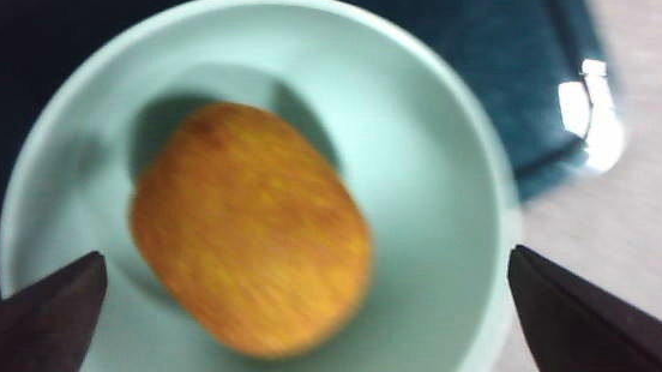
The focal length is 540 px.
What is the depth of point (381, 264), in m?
0.180
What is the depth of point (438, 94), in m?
0.146
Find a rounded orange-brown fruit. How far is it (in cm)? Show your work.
Location: (250, 228)
Edges: (166, 145), (343, 322)
Span in the image = √((343 - 166)² + (322 - 145)²) = 250 px
Actual span ≈ 7.0 cm
Depth = focal length × actual span / span in the image = 540 × 7.0 / 250 = 15.1 cm
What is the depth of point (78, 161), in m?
0.151
